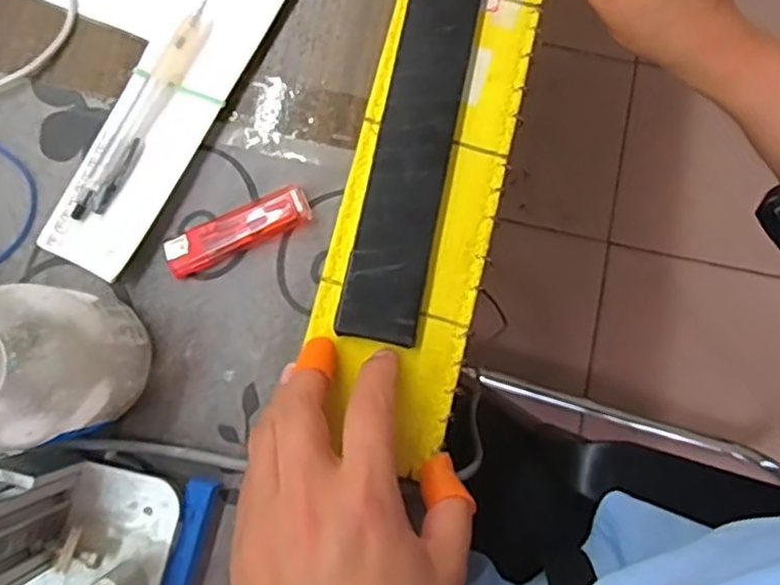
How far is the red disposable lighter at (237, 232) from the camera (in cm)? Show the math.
Edges: (167, 263), (307, 199)
True size ≈ 8.3 cm
Size in pixels = √((307 − 167)² + (263 − 199)²) = 154 px
Focal length ≈ 670 px
Depth = focal length × true size / size in pixels = 670 × 8.3 / 154 = 36.1 cm
